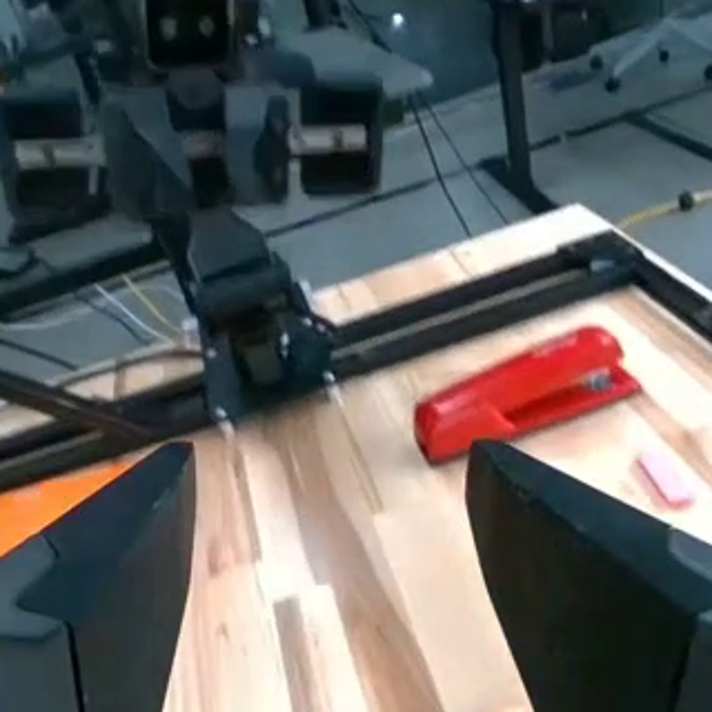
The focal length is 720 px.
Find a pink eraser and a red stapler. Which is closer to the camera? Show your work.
Pink eraser: pixel (666, 477), depth ≈ 49.6 cm
Red stapler: pixel (561, 379), depth ≈ 55.4 cm
Compare the depths: 49.6 < 55.4
Answer: pink eraser
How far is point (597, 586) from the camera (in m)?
0.071
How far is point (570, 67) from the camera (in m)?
3.535
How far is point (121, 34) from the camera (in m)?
0.336
